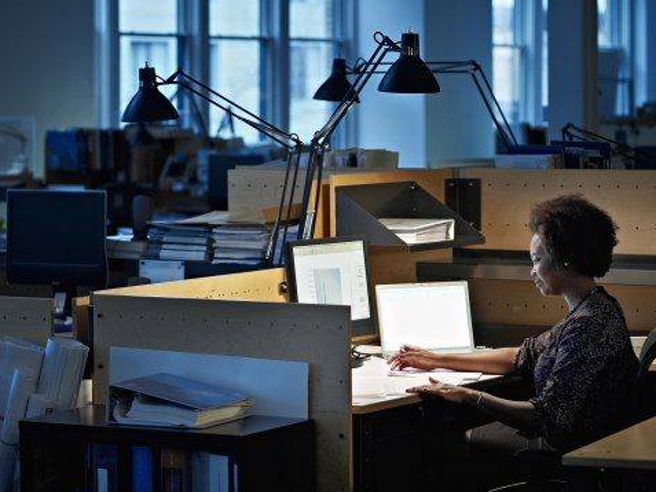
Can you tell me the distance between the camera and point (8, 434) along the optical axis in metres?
3.83

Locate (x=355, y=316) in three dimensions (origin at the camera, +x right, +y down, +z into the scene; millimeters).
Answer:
(90, 231, 4768)

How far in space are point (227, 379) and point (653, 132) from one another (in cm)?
1011

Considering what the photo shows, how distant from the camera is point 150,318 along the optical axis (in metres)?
3.84

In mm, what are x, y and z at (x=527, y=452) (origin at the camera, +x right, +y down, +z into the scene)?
(558, 579, 4096)

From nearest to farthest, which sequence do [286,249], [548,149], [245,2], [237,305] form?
[237,305], [286,249], [548,149], [245,2]

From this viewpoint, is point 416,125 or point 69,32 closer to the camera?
point 69,32

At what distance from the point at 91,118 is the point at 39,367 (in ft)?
24.9

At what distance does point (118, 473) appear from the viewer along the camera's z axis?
3590mm

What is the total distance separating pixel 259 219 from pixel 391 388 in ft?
3.58

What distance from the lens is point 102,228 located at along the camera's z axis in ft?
17.9

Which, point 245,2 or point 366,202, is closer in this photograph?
point 366,202

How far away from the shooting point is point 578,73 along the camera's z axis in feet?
26.1

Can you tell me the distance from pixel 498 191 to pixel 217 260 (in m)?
1.05

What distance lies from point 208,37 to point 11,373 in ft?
30.5

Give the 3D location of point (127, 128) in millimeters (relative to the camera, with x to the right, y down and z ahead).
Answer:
(-1475, -864, 10684)

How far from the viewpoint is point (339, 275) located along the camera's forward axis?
15.3 feet

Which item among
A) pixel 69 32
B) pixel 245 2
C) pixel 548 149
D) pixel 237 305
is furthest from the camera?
pixel 245 2

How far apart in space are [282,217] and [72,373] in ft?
4.52

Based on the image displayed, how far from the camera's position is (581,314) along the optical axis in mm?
4116

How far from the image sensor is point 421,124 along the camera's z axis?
13799 mm

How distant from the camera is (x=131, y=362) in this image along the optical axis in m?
3.86

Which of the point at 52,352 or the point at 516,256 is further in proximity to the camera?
the point at 516,256
